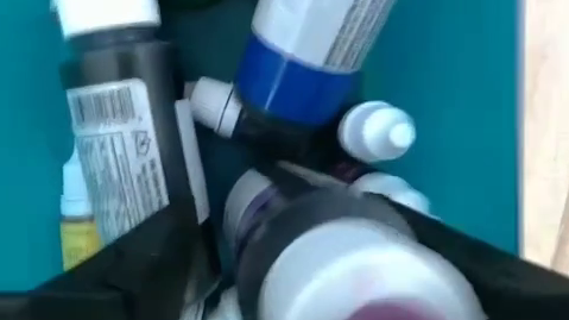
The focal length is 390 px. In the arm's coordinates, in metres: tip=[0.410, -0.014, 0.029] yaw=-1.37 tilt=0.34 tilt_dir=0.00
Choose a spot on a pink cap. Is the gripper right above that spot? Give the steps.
Pink cap: at (367, 288)
Where the gripper would land: (275, 204)
Gap right in the picture ≈ 0.004 m
Gap up in the picture ≈ -0.001 m
Picture right, in the arm's axes = (cos(yaw), sin(yaw)) = (cos(-1.37), sin(-1.37)) = (0.199, -0.980)
Picture up, in the arm's axes = (-sin(yaw), cos(yaw)) = (0.980, 0.199)
Move = gap right × picture right + gap up × picture up = 0.004 × (0.199, -0.980) + (-0.001) × (0.980, 0.199) = (0.000, -0.004) m
Goal = tip + move = (0.410, -0.014) + (0.000, -0.004) = (0.410, -0.018) m
Length of the move = √(0.000² + (-0.004)²) = 0.004 m
Lined up (within 0.02 m)? 0.004 < 0.02, so yes
